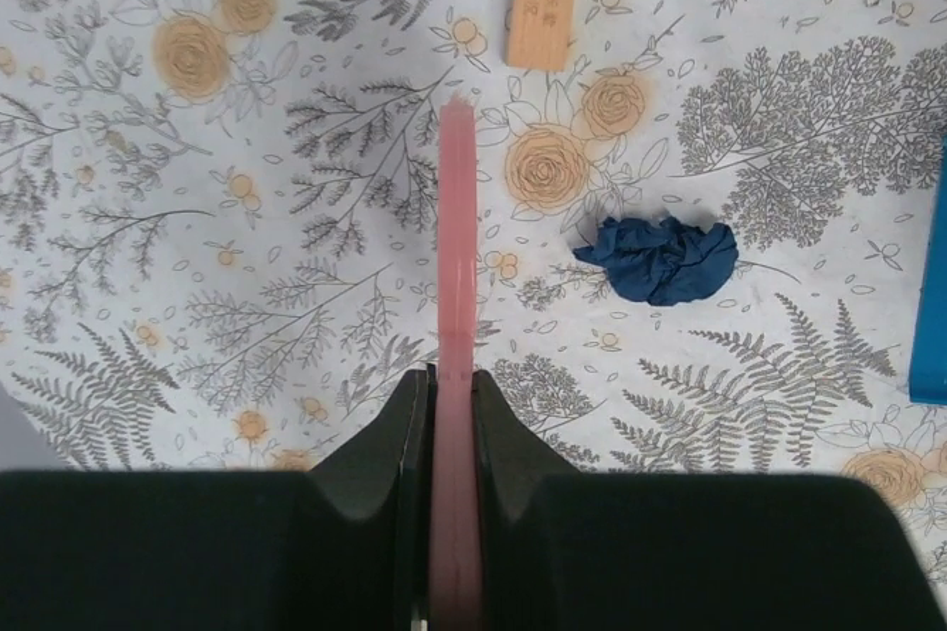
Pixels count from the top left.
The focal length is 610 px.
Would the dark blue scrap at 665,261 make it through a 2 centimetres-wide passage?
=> no
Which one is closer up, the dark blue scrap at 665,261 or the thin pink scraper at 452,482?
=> the thin pink scraper
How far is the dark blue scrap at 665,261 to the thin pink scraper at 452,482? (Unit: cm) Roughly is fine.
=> 20 centimetres
